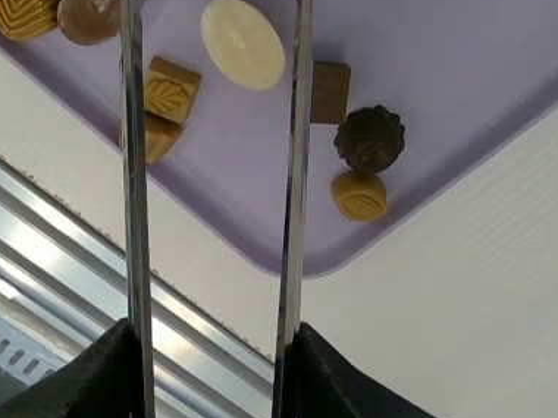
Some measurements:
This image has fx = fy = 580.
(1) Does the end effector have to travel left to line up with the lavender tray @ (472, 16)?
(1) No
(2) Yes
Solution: 1
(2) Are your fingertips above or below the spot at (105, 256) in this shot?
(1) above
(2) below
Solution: 2
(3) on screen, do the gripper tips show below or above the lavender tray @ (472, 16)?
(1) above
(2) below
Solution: 2
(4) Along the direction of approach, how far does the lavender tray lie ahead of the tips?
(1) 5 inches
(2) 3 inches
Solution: 1
